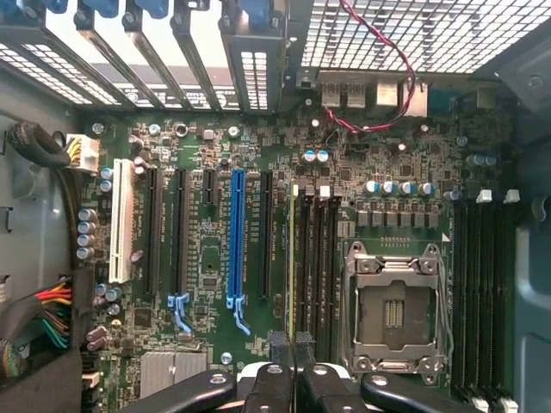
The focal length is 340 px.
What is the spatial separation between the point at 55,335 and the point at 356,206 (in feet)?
0.71

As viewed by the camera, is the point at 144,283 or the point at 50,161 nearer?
the point at 50,161

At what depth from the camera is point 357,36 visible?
0.574 ft

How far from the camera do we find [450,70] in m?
0.21

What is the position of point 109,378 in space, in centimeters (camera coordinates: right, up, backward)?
(-11.9, -12.1, -24.2)

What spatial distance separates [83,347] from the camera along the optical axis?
0.24 m

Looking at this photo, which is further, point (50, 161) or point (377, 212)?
point (377, 212)

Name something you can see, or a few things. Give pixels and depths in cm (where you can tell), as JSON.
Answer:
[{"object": "ram", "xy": [292, 258]}, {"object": "open processor socket", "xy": [393, 310], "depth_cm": 24.6}, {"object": "motherboard", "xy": [207, 285], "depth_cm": 24.6}]

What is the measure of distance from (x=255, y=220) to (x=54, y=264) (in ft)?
0.46

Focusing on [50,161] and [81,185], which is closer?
[50,161]

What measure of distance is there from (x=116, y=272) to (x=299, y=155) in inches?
6.02

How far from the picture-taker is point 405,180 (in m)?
0.25

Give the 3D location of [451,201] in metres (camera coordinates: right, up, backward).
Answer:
(0.132, 0.007, -0.251)

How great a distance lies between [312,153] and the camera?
242 millimetres

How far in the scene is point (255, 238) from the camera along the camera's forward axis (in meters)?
0.25

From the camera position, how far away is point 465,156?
0.25 metres

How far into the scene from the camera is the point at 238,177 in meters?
0.24
